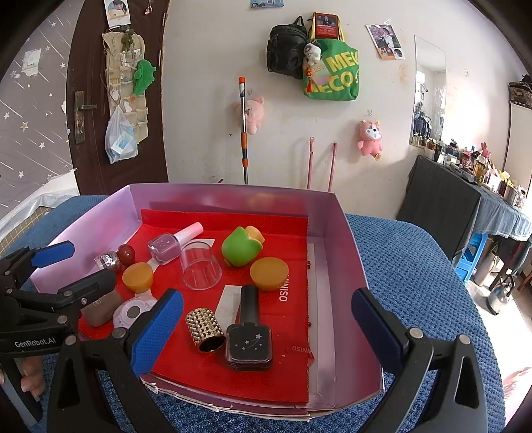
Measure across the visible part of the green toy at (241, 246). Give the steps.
Physical size ≈ 4.9 cm
Edges: (226, 261), (258, 230)
Apparent size = sqrt((258 - 226)^2 + (261 - 230)^2) = 45 px
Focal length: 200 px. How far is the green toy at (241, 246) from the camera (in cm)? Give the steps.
Depth = focal length * physical size / apparent size = 200 * 4.9 / 45 = 21.8 cm
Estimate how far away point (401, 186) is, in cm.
123.0
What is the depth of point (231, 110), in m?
1.125
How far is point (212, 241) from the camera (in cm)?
26.2
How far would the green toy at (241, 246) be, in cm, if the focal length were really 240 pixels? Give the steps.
Depth = focal length * physical size / apparent size = 240 * 4.9 / 45 = 26.1 cm
